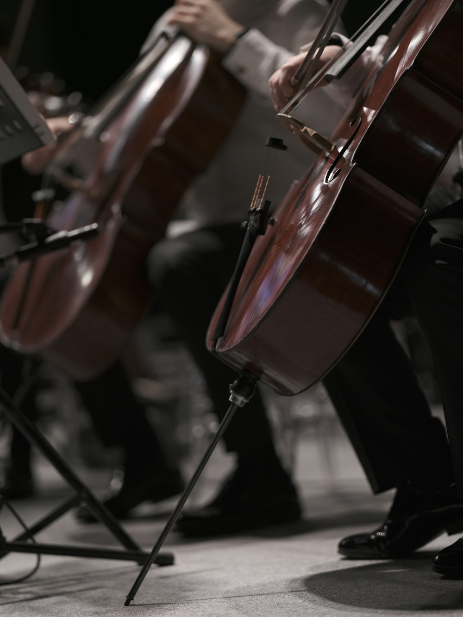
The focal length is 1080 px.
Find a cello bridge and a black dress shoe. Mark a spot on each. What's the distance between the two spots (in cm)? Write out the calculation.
Cello bridge: pixel (307, 134), depth ≈ 147.6 cm
Black dress shoe: pixel (244, 505), depth ≈ 206.3 cm
Difference in the image plane ≈ 62.0 cm
Depth difference = 206.3 - 147.6 = 58.7 cm
Straight-line distance = sqrt(difference in the image plane^2 + depth difference^2) = sqrt(62.0^2 + 58.7^2) = 85.4 cm
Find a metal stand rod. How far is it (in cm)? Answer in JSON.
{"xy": [181, 503], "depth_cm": 147.9}
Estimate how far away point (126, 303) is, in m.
2.14
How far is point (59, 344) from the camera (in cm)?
209.9
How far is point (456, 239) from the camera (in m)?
1.46
